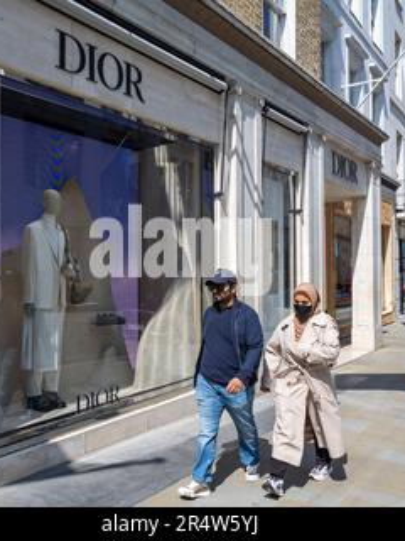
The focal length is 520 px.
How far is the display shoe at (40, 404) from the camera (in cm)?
537.1
